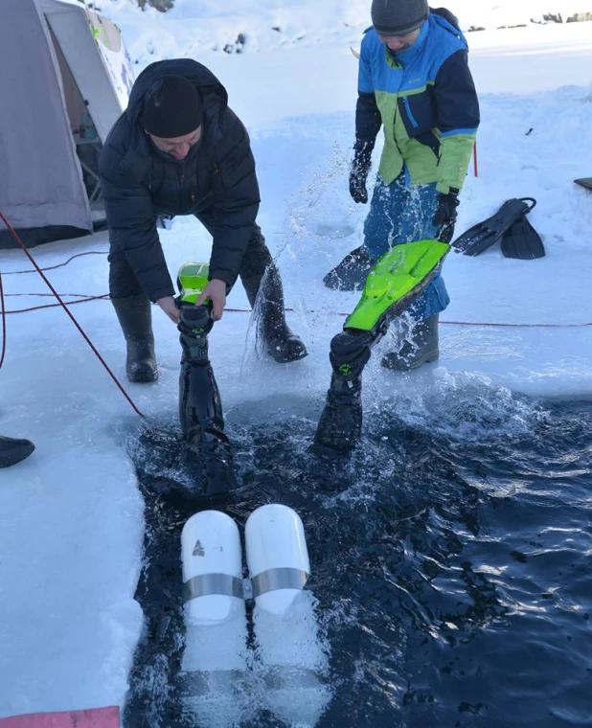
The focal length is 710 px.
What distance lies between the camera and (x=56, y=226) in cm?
675

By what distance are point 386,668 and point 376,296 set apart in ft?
5.34

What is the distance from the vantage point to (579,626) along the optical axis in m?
2.35

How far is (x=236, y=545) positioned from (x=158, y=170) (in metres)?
1.69

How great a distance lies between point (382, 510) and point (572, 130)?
18.1 ft

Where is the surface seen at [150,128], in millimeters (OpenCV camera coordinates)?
(-572, -926, 2787)

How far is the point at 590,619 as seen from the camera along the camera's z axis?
237cm

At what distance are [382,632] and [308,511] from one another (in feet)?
2.17

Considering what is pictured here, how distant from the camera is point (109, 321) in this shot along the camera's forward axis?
16.3ft

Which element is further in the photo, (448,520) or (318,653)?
(448,520)

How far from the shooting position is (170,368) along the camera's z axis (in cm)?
420

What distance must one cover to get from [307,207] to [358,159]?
2.19 metres

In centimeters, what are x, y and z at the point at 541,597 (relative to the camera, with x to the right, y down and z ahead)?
(86, 81, 247)

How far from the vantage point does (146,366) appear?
3959 mm

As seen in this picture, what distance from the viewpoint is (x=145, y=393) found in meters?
3.88

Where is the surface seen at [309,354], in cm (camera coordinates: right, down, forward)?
(8, -6, 430)

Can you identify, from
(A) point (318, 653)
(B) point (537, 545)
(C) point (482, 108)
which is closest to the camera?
(A) point (318, 653)

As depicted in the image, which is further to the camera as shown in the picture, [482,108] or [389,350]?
[482,108]

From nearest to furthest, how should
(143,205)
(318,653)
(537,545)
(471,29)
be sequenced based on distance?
(318,653), (537,545), (143,205), (471,29)

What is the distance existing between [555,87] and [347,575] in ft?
26.5

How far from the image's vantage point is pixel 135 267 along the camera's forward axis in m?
3.29

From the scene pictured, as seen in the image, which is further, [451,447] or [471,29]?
[471,29]

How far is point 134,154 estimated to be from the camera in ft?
9.91
